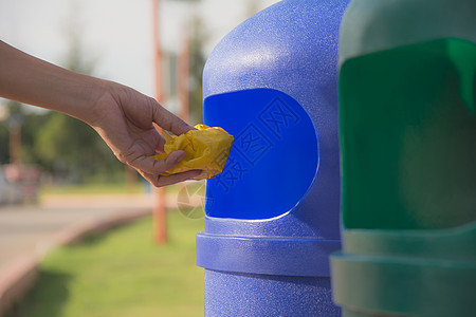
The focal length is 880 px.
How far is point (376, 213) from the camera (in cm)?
80.8
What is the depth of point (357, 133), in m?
0.806
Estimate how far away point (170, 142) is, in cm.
104.3
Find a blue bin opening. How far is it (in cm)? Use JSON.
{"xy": [261, 154], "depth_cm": 105.6}
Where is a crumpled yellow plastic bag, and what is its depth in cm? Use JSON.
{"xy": [199, 150], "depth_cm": 103.2}
